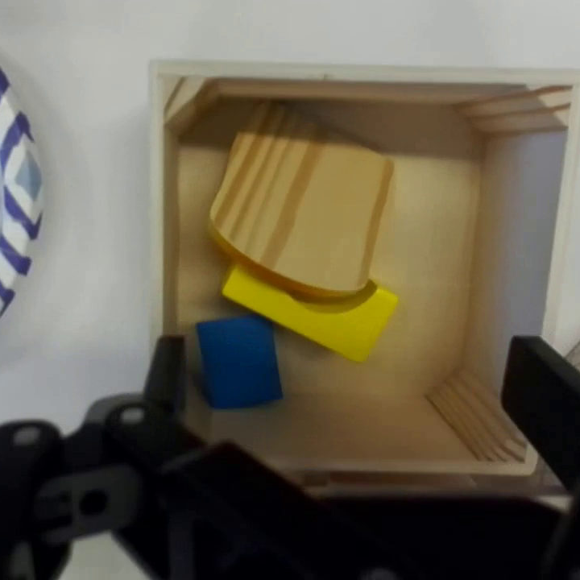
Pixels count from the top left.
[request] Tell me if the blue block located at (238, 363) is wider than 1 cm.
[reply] yes
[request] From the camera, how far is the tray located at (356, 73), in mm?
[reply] Maybe 174 mm.
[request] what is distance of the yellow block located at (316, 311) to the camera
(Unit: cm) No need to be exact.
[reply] Estimated at 22 cm.
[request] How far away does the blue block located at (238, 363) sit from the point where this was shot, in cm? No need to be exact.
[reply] I'd estimate 23 cm.
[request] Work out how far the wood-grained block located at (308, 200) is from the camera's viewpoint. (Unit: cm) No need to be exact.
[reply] Around 21 cm.
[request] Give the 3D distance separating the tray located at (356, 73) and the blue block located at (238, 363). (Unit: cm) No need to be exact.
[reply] It comes to 11 cm.
